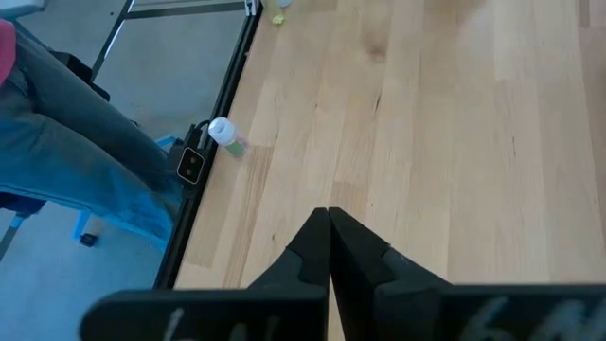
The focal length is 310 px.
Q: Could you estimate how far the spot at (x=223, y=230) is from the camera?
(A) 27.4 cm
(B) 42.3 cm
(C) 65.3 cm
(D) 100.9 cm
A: (B) 42.3 cm
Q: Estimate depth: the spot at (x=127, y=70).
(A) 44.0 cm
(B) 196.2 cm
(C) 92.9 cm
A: (B) 196.2 cm
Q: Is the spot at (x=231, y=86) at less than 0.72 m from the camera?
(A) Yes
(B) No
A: (A) Yes
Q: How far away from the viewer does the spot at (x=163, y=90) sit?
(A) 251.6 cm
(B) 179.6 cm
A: (B) 179.6 cm
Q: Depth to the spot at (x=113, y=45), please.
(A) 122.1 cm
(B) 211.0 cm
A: (B) 211.0 cm
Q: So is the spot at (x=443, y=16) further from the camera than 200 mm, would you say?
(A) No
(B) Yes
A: (B) Yes
